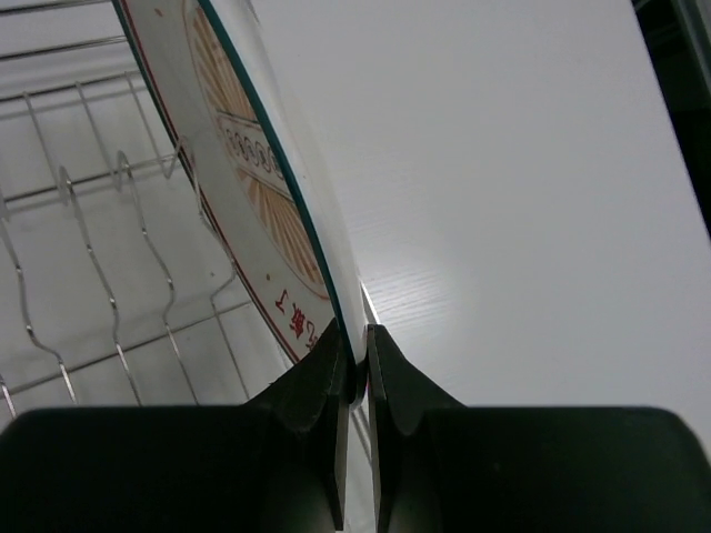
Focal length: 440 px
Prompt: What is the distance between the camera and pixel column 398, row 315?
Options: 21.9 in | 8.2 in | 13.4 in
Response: 13.4 in

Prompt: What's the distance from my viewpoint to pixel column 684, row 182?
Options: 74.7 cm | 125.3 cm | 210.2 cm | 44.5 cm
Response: 44.5 cm

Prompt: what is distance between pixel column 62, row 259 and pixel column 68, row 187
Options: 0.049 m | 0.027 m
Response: 0.049 m

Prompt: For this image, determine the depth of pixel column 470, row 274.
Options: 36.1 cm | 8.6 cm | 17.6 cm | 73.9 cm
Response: 36.1 cm

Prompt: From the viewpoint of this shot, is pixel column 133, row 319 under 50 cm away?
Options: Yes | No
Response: Yes

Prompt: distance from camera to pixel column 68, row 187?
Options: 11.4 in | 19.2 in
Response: 11.4 in

